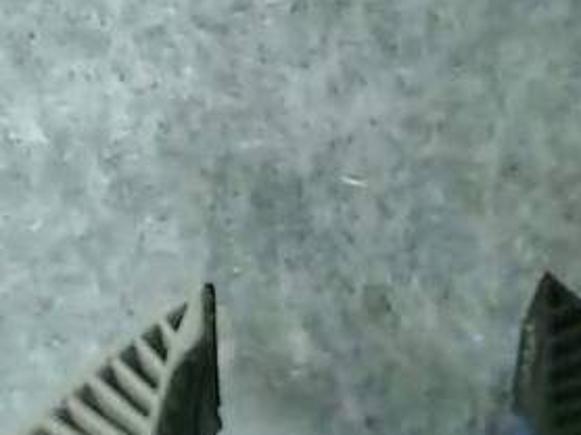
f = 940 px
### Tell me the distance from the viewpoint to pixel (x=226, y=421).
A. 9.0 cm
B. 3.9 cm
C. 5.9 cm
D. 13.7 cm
D.

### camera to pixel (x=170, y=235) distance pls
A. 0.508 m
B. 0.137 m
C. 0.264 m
B.

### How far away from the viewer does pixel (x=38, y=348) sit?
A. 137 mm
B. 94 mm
A.

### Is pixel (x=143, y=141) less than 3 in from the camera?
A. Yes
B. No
B.

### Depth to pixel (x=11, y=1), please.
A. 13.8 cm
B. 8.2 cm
A.

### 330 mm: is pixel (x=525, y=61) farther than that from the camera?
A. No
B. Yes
A.

